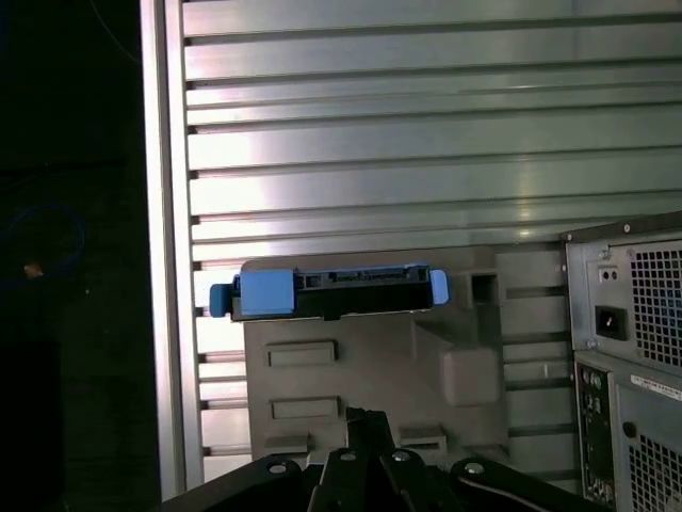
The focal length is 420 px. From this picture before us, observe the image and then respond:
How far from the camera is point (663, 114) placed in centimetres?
37.3

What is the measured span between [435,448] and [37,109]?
139.7 cm

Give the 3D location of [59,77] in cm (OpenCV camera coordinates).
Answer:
(-80.8, -52.6, 119.2)

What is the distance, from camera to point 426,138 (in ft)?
1.21

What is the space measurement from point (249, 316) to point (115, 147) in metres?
1.20

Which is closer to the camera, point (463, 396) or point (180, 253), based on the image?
point (463, 396)

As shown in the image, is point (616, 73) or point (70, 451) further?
point (70, 451)

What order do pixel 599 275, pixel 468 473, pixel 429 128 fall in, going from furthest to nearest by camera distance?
pixel 429 128, pixel 599 275, pixel 468 473

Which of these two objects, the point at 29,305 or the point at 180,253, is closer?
the point at 180,253

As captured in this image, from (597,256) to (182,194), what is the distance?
0.35 metres

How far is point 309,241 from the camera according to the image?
0.36 m

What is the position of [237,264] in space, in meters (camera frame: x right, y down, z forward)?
(-0.090, 0.002, 0.365)

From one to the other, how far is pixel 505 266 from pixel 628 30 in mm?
240

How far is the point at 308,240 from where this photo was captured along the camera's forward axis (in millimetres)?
366

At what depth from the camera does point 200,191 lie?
1.202 feet

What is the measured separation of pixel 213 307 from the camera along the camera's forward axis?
7.82 inches

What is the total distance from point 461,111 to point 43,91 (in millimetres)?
1309

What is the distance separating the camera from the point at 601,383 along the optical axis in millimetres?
316

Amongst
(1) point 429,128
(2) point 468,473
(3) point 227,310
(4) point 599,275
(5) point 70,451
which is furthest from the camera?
(5) point 70,451

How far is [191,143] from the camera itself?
0.37 meters

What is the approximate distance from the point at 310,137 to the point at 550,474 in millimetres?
357

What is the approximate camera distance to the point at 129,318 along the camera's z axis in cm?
117.1

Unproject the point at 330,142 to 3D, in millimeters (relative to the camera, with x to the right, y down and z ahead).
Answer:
(-9, -104, 369)
